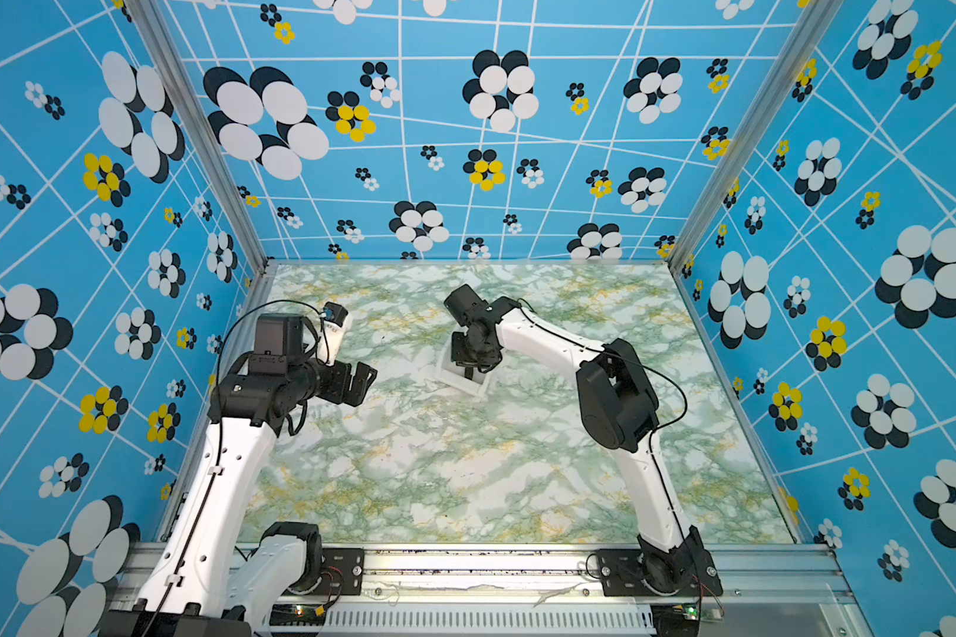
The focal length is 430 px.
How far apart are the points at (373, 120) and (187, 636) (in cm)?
90.3
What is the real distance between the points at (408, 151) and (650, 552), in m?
0.903
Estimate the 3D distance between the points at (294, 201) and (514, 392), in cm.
72.3
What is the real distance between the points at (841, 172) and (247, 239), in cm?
129.4
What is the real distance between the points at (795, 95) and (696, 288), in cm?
48.5
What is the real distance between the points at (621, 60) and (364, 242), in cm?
74.1
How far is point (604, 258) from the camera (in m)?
1.254
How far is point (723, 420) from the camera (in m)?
0.926
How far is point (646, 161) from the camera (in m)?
1.012
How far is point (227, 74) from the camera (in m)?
0.872
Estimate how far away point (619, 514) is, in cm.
81.2
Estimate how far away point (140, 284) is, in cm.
79.0
